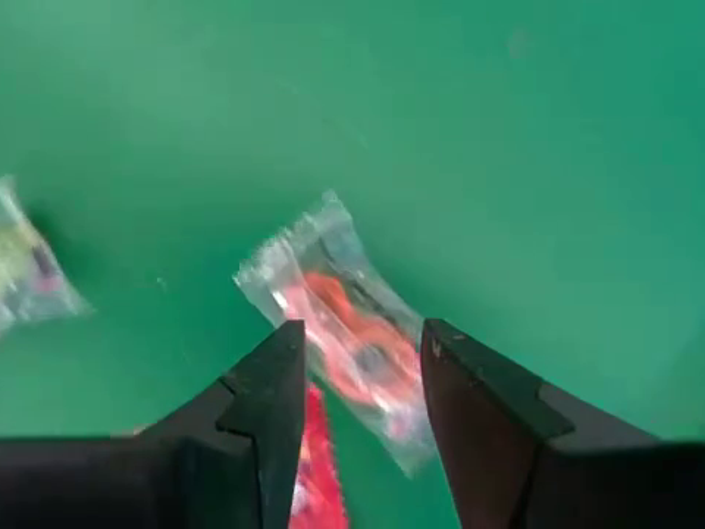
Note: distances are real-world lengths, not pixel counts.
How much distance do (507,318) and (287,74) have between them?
3.74 inches

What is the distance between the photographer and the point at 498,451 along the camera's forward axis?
0.241ft

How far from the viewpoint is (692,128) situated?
0.147 m

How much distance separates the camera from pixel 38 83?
0.127 metres

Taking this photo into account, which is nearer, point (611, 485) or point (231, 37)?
point (611, 485)

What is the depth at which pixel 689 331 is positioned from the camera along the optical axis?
14.9 centimetres

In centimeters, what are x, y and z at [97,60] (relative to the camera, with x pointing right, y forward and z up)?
(-7.1, 12.8, 5.7)

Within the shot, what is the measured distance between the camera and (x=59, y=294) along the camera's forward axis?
0.416 feet

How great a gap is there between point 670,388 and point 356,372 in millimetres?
95

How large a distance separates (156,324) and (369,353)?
2.43 inches

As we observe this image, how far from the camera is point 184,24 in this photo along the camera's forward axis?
0.427 feet

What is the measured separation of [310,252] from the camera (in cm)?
13.6

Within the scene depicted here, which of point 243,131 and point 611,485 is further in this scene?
point 243,131

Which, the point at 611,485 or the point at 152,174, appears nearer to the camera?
the point at 611,485

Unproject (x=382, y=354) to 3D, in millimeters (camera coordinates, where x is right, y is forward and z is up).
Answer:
(8, 139, -26)

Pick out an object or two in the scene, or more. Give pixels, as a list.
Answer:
- small clear-wrapped red sweet [342,326]

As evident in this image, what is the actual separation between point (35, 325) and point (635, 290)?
17.5 cm

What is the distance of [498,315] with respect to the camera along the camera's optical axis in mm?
143
